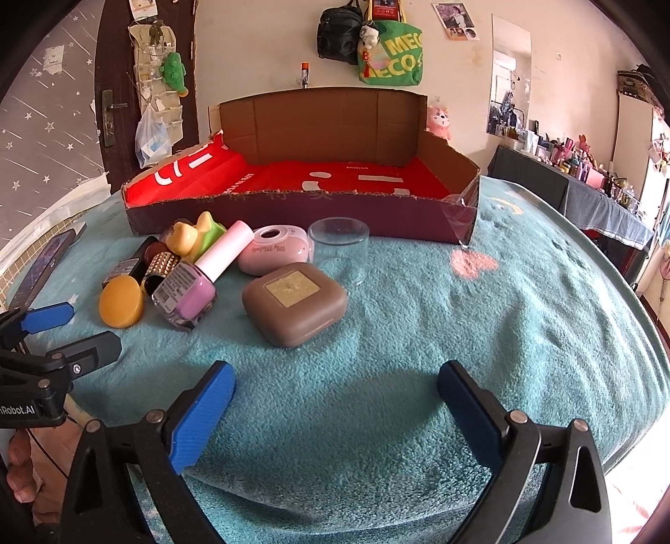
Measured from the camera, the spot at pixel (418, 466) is 3.1 in away.
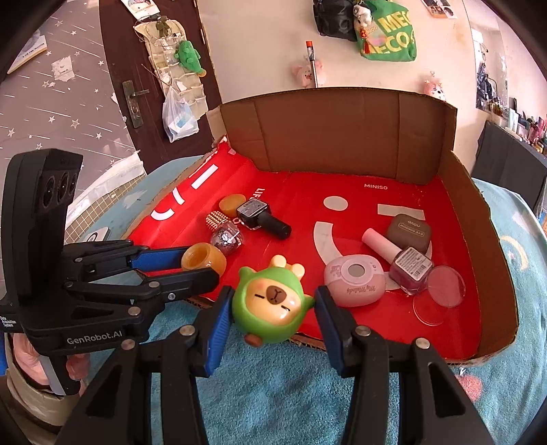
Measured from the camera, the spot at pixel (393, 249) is 6.6 in away.
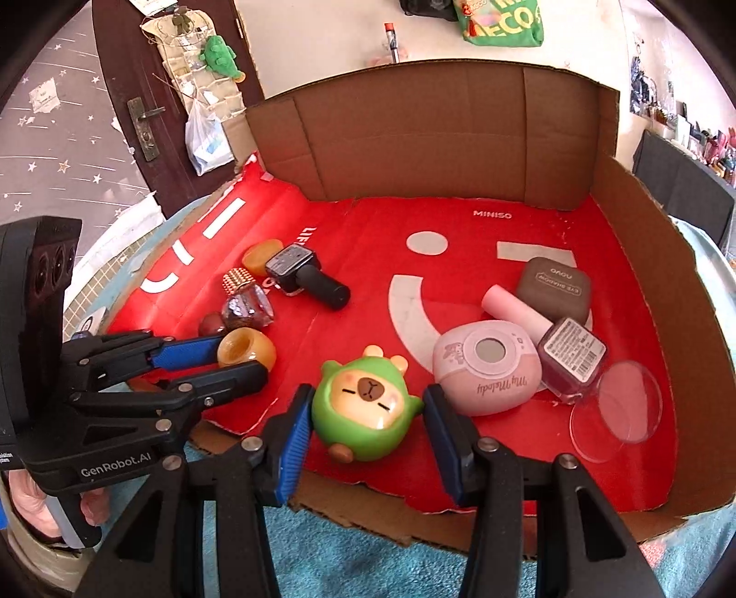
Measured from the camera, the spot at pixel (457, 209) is 9.2 in away.
